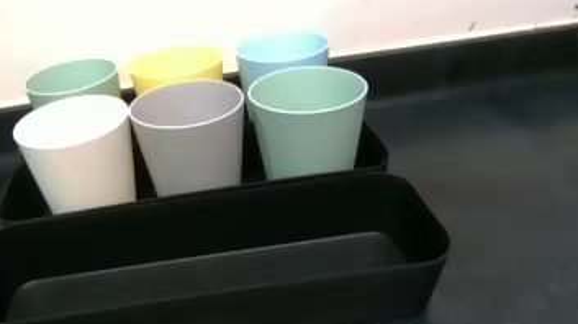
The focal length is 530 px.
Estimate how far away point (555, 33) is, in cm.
50.9
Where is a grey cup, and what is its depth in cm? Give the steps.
Pixel: (192, 141)
Opposite edges: (139, 144), (241, 128)
Size in the image = √((241 - 139)² + (144 - 128)²) = 103 px
Physical size ≈ 6.8 cm
Distance = focal length · physical size / size in the image = 530 · 6.8 / 103 = 35.0 cm
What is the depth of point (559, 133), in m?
0.438
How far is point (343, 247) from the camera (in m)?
0.345
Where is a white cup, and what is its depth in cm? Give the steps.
Pixel: (82, 149)
Opposite edges: (26, 162), (129, 144)
Size in the image = √((129 - 26)² + (162 - 144)²) = 105 px
Physical size ≈ 6.7 cm
Distance = focal length · physical size / size in the image = 530 · 6.7 / 105 = 33.8 cm
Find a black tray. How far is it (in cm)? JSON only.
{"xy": [148, 318], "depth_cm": 27.1}
